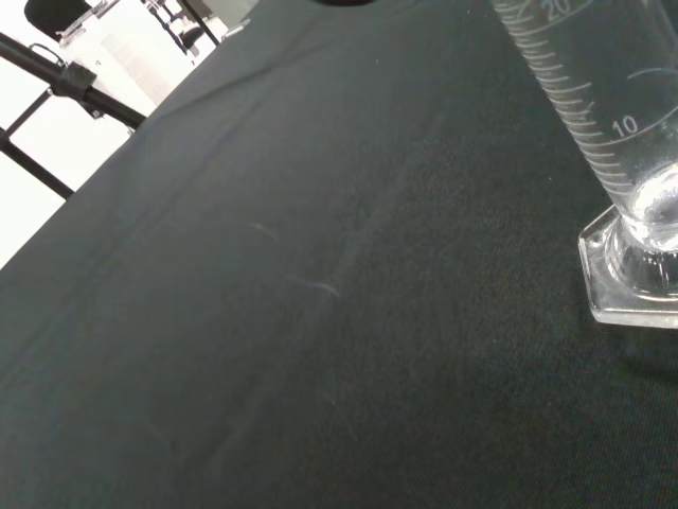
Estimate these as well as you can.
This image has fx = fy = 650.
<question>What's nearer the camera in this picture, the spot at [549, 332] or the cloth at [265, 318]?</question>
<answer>the spot at [549, 332]</answer>
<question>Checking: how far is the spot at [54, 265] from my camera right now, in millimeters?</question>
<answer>about 517 millimeters</answer>
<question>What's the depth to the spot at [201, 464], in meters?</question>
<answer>about 0.223 meters</answer>
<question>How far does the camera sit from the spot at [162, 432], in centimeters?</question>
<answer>about 25.2 centimeters</answer>
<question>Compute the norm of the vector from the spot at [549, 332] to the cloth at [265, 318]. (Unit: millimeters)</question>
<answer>about 127 millimeters</answer>
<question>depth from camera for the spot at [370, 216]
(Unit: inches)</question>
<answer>about 10.9 inches</answer>
